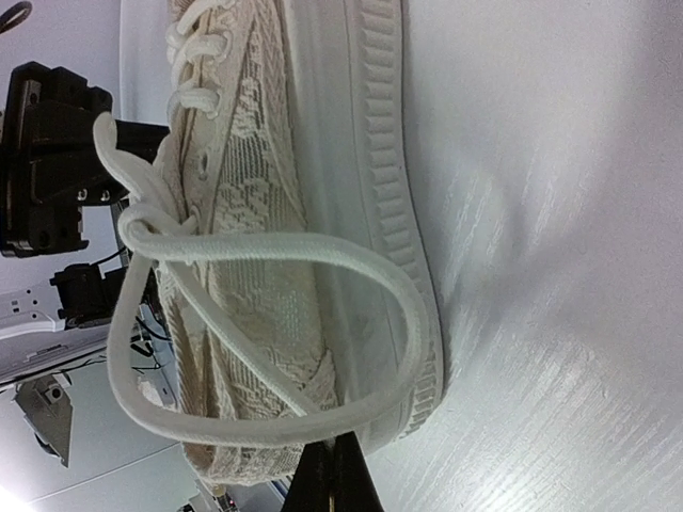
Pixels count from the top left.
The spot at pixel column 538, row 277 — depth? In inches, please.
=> 3.5 in.
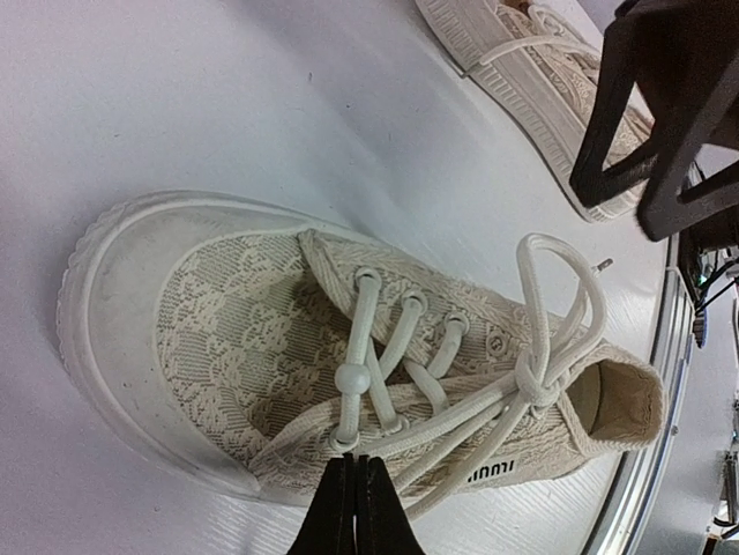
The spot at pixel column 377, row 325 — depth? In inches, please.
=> 4.4 in.
